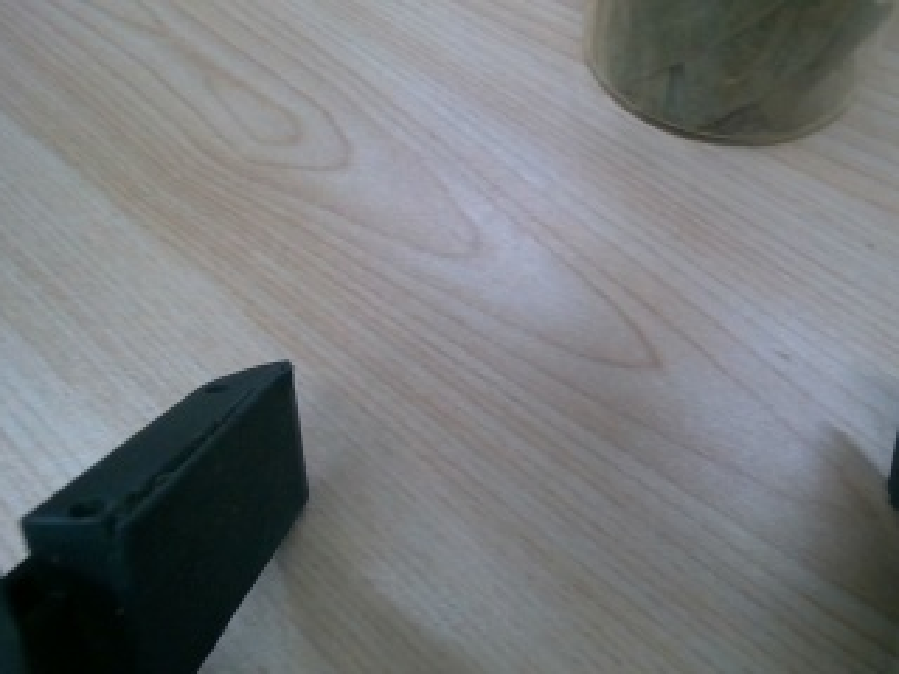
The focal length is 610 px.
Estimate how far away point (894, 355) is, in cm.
10.6
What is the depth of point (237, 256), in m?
0.116
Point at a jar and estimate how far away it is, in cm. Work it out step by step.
Location: (734, 71)
Opposite edges: (594, 71), (861, 71)
Span in the image = 861 - 594 = 267 px
Physical span ≈ 5.5 cm
Depth = focal length × physical span / span in the image = 610 × 5.5 / 267 = 12.6 cm
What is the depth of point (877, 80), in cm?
13.7
